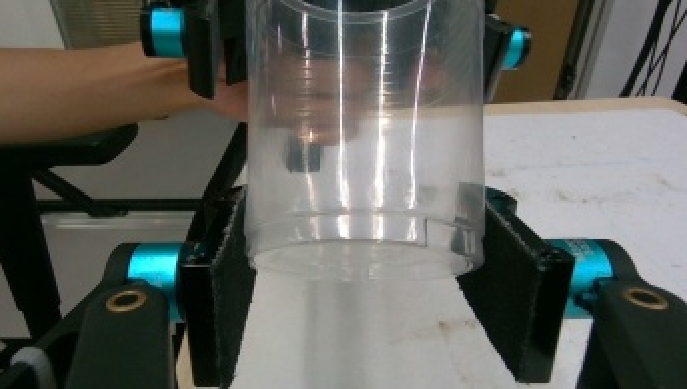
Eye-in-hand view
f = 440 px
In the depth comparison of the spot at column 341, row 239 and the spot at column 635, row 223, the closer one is the spot at column 341, row 239.
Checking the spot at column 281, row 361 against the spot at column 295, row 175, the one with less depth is the spot at column 295, row 175.
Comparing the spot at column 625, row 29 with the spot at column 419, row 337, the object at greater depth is the spot at column 625, row 29.
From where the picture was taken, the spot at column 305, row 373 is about 0.23 metres away.
